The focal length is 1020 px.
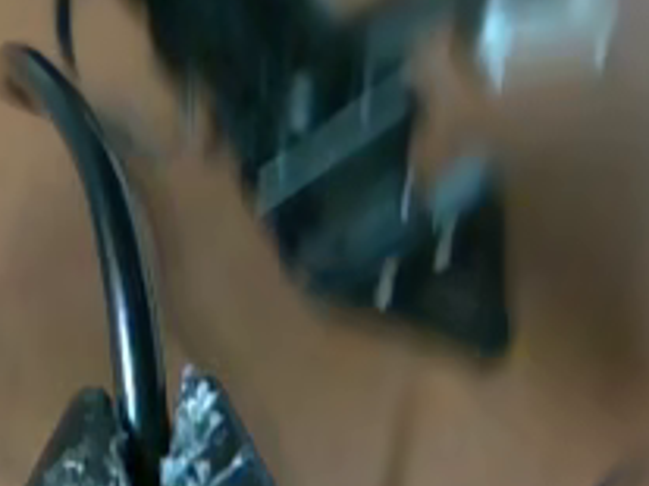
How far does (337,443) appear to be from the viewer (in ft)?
1.566

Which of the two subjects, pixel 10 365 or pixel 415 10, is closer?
pixel 415 10

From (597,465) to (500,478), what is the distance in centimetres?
4.1

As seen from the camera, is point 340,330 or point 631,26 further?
point 631,26

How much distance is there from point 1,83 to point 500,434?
354 mm

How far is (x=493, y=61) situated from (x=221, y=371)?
0.223 metres

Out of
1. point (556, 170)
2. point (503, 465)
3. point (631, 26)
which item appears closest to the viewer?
point (503, 465)

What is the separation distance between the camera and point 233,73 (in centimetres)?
31.8

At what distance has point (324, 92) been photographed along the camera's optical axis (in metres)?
0.327

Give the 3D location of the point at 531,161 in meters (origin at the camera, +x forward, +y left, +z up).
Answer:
(0.572, -0.107, 0.045)

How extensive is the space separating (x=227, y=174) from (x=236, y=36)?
0.846ft

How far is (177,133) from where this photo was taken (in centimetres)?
58.5

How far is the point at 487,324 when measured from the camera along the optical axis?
34.6 centimetres

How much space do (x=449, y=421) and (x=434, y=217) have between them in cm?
19.2

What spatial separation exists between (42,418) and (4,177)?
0.510ft

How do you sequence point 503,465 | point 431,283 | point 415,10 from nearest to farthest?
point 431,283, point 415,10, point 503,465

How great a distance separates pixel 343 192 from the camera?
32.1cm

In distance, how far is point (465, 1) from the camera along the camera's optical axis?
0.340 m

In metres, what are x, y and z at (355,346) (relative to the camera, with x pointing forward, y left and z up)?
(0.506, -0.013, -0.048)

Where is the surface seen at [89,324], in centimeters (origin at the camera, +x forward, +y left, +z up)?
(51.2, 11.9, -4.2)

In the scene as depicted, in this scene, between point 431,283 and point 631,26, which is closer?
point 431,283

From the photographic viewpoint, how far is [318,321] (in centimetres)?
51.4

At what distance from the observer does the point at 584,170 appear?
567 mm
